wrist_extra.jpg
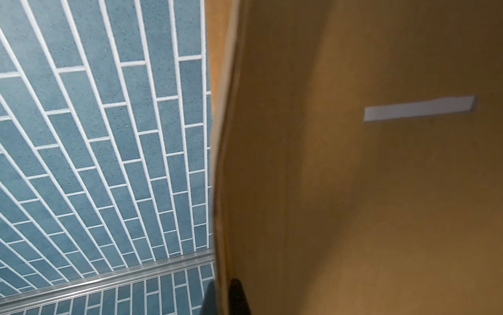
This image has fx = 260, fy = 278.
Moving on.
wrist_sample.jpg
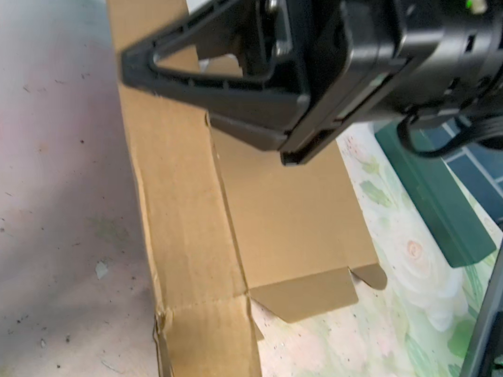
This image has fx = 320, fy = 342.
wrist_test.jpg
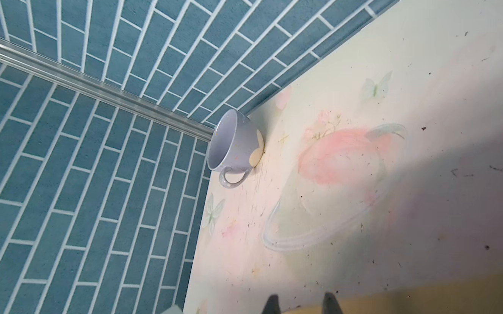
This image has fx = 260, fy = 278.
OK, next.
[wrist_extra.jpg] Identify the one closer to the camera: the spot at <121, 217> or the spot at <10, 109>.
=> The spot at <10, 109>.
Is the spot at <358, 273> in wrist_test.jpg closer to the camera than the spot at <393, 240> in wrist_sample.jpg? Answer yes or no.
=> Yes.
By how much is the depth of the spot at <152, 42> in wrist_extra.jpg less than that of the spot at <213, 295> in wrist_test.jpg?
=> 18.8 centimetres.
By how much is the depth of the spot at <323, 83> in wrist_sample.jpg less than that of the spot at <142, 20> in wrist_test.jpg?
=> 38.0 centimetres.
